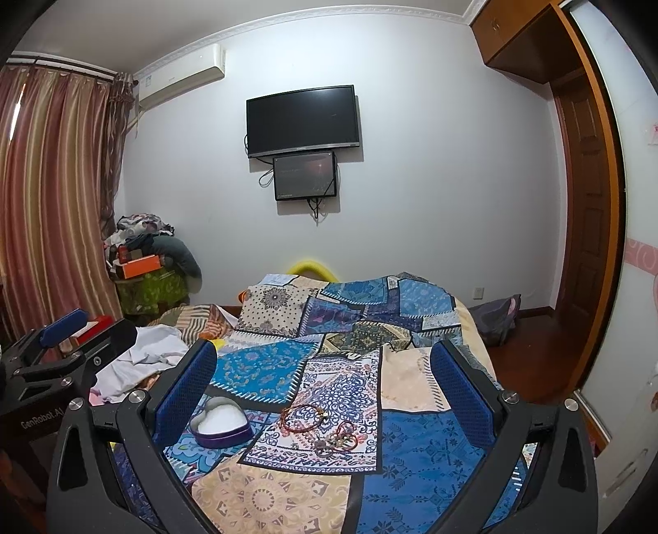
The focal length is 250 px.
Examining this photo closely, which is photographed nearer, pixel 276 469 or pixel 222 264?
pixel 276 469

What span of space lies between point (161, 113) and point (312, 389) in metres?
2.35

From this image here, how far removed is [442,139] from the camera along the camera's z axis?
137.4 cm

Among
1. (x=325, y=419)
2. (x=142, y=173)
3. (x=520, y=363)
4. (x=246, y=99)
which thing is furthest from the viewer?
(x=142, y=173)

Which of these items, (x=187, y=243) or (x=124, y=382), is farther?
(x=187, y=243)

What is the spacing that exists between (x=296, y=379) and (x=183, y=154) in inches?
74.94

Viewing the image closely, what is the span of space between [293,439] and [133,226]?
73.92 inches

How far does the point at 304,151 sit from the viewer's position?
58.09 inches

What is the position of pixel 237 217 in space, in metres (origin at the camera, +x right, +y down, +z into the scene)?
(-0.584, -0.383, 1.699)

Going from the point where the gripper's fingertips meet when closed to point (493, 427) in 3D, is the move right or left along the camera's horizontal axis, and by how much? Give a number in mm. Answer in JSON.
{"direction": "right", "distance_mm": 56}

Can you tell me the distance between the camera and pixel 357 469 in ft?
0.72

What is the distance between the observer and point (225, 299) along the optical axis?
1882 millimetres

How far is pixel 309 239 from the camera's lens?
1.68 metres

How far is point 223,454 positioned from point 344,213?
1495 millimetres

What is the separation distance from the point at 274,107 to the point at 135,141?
141.5cm

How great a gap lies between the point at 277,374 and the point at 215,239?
4.978ft

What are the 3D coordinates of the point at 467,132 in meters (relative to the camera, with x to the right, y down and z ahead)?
(0.998, -0.950, 1.328)

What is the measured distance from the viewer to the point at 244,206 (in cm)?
167.1

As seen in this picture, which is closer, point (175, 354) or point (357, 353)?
point (357, 353)

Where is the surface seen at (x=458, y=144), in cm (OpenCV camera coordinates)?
(92.0, -85.1, 136.5)

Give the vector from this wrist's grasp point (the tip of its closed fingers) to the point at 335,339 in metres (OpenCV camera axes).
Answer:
(0.038, 0.142, 0.530)

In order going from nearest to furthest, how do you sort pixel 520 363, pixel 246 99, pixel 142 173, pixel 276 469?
1. pixel 276 469
2. pixel 520 363
3. pixel 246 99
4. pixel 142 173

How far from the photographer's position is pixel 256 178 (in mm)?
1610

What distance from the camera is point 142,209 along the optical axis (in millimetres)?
1773

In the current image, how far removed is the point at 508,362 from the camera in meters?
1.19

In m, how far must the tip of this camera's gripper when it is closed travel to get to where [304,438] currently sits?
0.26

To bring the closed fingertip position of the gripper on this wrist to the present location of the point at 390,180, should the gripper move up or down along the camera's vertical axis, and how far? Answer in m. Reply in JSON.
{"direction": "up", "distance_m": 0.618}
